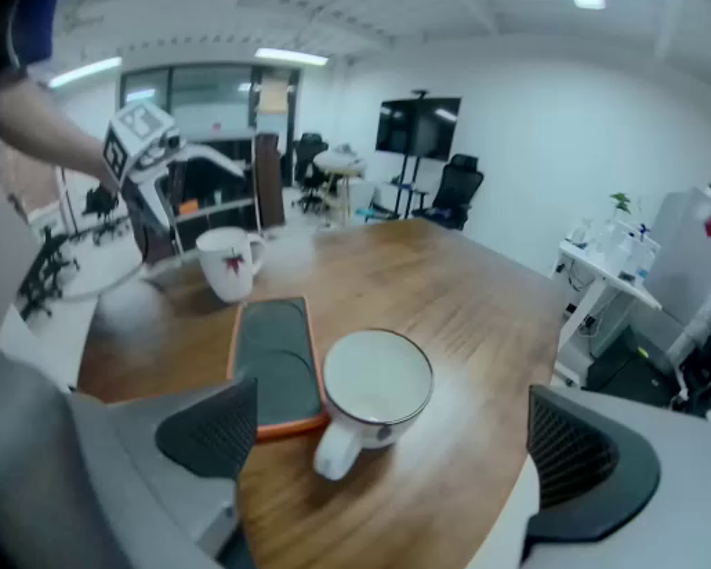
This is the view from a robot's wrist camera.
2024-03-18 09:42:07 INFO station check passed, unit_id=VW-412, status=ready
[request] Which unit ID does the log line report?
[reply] The log line reports the unit ID VW-412.
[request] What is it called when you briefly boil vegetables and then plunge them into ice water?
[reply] Blanching
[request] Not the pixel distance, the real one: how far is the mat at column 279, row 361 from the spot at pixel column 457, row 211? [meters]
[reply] 2.469 metres.
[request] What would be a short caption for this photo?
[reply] Robot gripper over an office table
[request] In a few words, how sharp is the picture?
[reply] Rather soft and slightly blurry
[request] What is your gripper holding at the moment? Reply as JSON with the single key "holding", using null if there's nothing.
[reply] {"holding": null}
